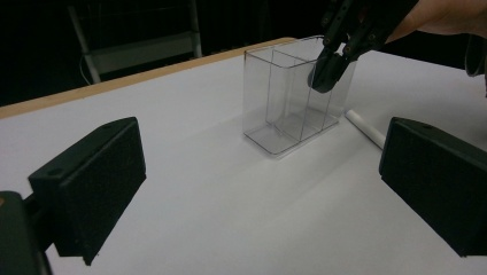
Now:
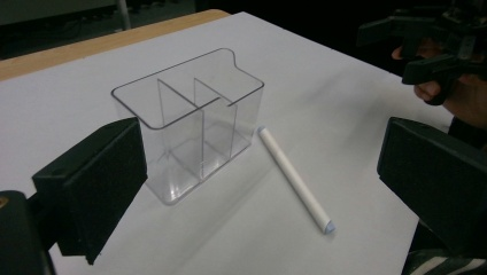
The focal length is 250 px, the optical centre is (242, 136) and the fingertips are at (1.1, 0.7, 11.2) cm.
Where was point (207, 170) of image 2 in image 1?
[304, 135]
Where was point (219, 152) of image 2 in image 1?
[313, 126]
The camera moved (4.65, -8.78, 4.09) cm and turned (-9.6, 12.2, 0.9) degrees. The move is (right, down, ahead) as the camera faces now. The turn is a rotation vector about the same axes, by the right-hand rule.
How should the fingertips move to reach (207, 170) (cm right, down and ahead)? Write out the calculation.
Match in image 1: (304, 135)
Lens distortion: small
Without the rotation = (304, 135) rotated by (9.6, -12.2, -0.9) degrees = (250, 93)
Parallax in y = 93 - 170 = -77 px
Pixels from centre = 93 - 136 = -43 px
Depth = (focal length · move down - pixels from centre · move ahead) / parallax = (250 · (-8.78) - (-43) · 4.09) / (-77) = (-2195 - (-175.87)) / (-77) = -2019.13 / (-77) = 26.2 cm
Right of the camera = (x - centre x) · depth / focal length = (207 - 242) · 26.2 / 250 = -3.7 cm
Down from the camera = (y - centre y) · depth / focal length = (170 - 136) · 26.2 / 250 = 3.6 cm
Offset = (right, down, depth) - fingertips = (-3.7, 3.6, 26.2) - (1.1, 0.7, 11.2) = (-4.8, 2.9, 15.0) cm
Would closing now pinch that exact spot? no
